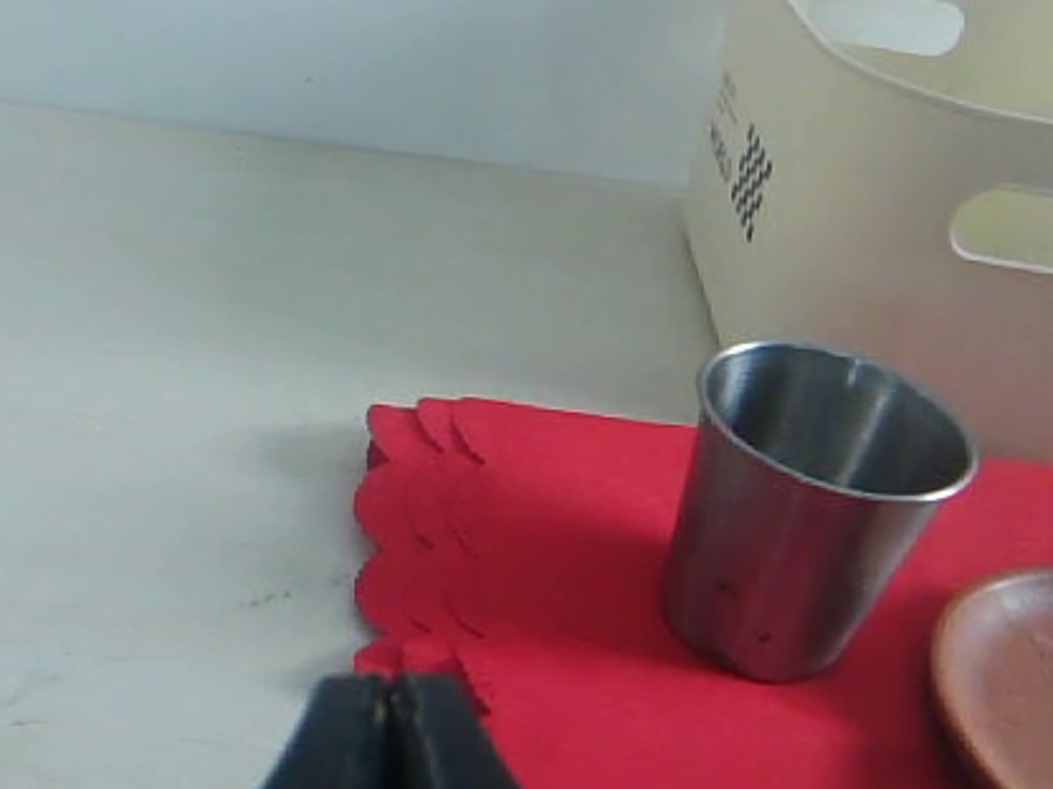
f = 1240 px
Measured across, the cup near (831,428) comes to 6.1 centimetres.
